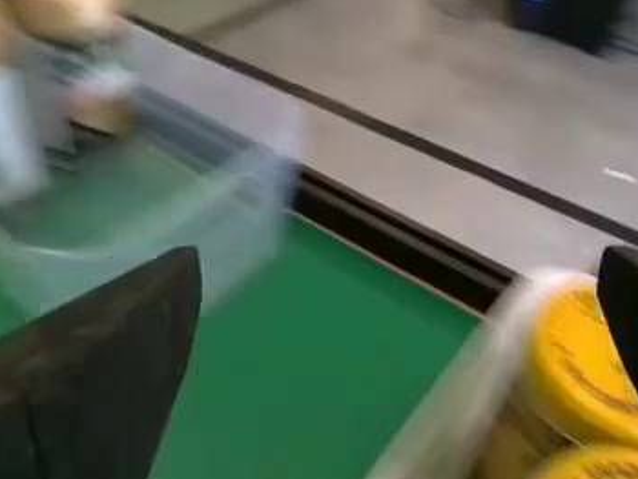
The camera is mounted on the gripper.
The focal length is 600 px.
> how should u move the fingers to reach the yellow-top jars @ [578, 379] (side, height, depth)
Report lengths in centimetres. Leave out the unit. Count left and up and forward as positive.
-5.1, -4.9, 3.0
